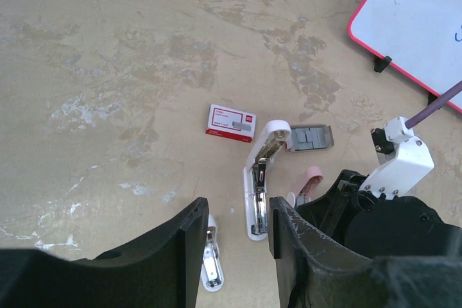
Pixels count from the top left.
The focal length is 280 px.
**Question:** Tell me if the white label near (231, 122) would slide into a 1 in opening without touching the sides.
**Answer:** no

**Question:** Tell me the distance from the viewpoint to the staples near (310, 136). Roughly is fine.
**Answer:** 17 in

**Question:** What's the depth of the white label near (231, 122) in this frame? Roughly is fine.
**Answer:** 16 in

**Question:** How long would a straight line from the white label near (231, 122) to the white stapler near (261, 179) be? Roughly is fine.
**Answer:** 4 in

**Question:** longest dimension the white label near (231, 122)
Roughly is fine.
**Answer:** 3 in

